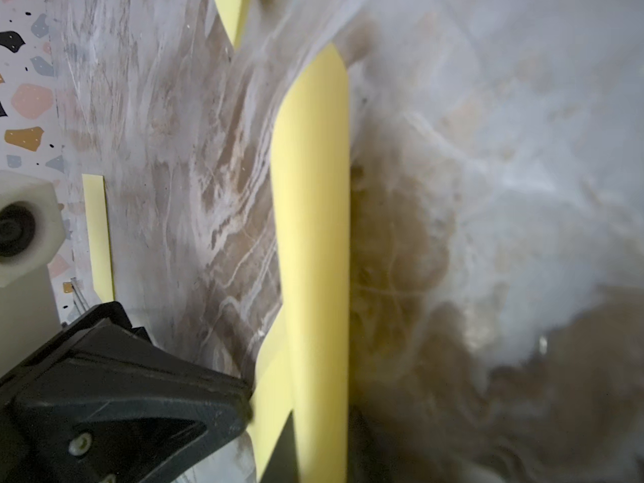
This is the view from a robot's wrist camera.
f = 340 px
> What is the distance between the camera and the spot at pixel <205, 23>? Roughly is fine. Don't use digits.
fourteen centimetres
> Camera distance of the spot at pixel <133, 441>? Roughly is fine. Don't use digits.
fifteen centimetres
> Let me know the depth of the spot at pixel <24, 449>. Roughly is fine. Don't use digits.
thirteen centimetres
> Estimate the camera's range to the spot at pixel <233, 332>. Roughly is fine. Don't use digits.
fifteen centimetres
